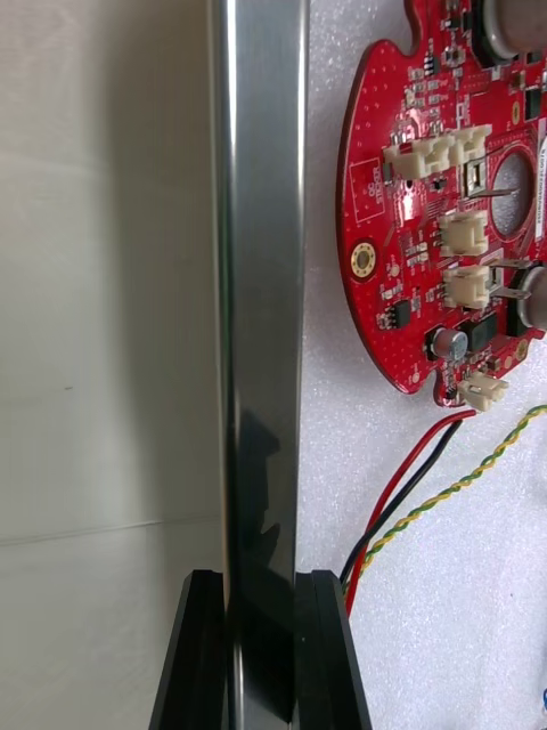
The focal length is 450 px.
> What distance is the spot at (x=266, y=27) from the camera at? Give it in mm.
60 millimetres
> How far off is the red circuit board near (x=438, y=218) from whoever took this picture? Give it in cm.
13.1 centimetres
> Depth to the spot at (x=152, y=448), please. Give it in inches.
5.0 inches
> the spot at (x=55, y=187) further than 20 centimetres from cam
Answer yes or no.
no
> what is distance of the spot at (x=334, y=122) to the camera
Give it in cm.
12.0 centimetres
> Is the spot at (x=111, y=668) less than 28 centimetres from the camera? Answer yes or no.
yes
